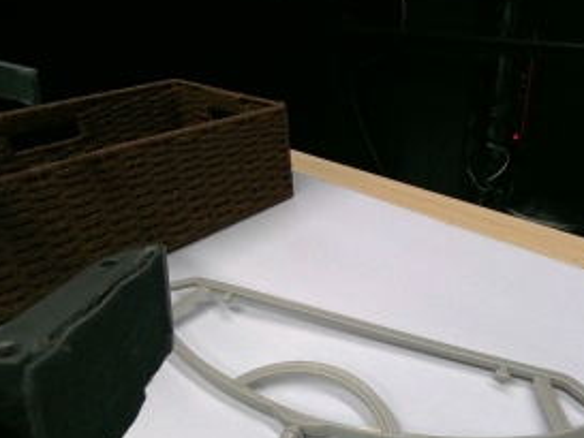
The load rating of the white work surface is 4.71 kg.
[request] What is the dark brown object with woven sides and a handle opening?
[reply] It is a rectangular woven basket.
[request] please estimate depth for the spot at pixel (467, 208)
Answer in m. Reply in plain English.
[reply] The distance from the camera to the spot at pixel (467, 208) comes out to 0.57 m.
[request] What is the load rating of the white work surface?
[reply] The load rating of the white work surface is 4.71 kg.
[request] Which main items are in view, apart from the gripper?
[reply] Woven basket, curved grey frame, white surface, wooden edge, red light
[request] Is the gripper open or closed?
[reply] It is open.
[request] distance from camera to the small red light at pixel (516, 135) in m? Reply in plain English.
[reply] From the viewpoint of this photo, the small red light at pixel (516, 135) is 1.66 m away.
